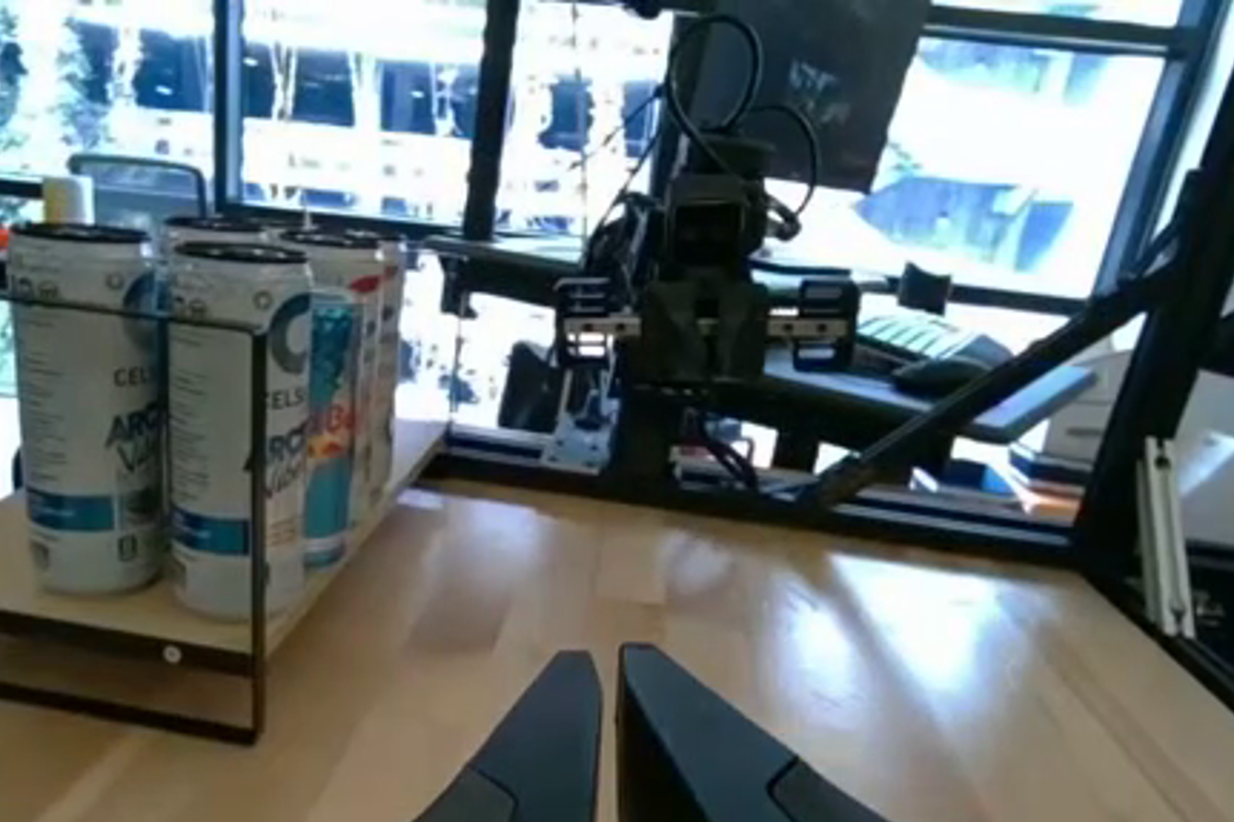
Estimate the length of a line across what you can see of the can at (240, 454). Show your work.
Physical span ≈ 15.2 cm
Opposite edges: (240, 244), (240, 617)
Span in pixels = 617 - 244 = 373 px
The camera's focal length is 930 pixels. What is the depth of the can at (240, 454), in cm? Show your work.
Distance = focal length * physical span / span in pixels = 930 * 15.2 / 373 = 37.9 cm
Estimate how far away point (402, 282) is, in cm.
50.2
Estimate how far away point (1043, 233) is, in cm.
314.9
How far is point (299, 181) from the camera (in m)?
3.278
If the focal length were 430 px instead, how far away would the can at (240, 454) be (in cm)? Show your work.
Distance = focal length * physical span / span in pixels = 430 * 15.2 / 373 = 17.5 cm
